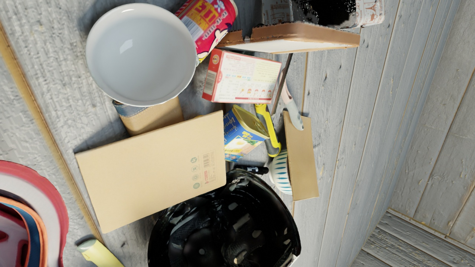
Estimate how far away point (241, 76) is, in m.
0.543
